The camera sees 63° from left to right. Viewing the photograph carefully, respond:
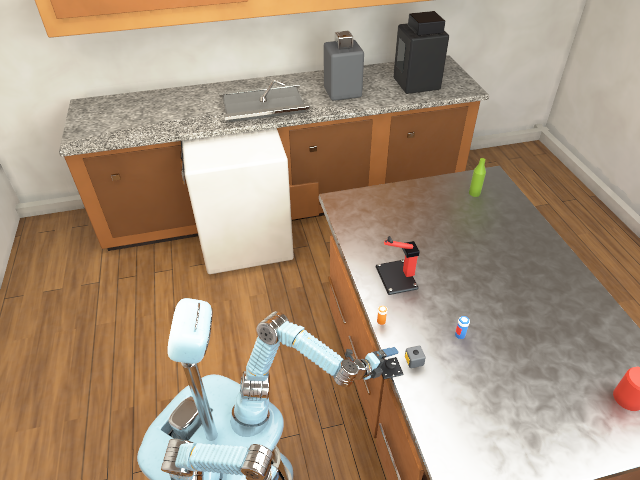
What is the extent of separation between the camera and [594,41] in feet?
13.299

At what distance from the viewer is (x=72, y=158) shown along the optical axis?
3.156 metres

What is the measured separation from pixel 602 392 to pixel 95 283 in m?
3.010

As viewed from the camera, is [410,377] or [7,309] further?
[7,309]

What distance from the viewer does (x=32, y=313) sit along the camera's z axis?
10.873ft

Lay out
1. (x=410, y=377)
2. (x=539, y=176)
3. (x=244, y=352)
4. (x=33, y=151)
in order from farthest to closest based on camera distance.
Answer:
1. (x=539, y=176)
2. (x=33, y=151)
3. (x=244, y=352)
4. (x=410, y=377)

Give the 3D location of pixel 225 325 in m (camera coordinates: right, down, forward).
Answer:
(-0.585, 0.530, 3.230)

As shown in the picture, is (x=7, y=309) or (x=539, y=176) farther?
(x=539, y=176)

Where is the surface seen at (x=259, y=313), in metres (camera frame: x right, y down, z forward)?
(-0.383, 0.465, 3.297)

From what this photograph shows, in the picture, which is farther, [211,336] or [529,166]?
[529,166]

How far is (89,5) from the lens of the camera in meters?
2.807

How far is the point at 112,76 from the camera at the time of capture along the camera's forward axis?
359.0cm

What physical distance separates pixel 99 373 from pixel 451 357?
80.85 inches

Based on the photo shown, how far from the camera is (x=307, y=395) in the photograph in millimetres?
2872

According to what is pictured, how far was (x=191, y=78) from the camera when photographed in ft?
12.241

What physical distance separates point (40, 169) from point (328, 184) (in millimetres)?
2172

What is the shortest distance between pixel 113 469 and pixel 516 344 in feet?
6.594

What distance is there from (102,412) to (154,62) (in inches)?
90.23

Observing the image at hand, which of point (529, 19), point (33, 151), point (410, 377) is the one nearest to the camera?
point (410, 377)

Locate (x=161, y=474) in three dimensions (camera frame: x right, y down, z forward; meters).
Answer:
(-0.622, 0.920, 2.045)

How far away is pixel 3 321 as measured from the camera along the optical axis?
3.269 meters

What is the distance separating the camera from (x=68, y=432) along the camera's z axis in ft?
8.949

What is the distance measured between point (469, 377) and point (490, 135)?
321.9 cm
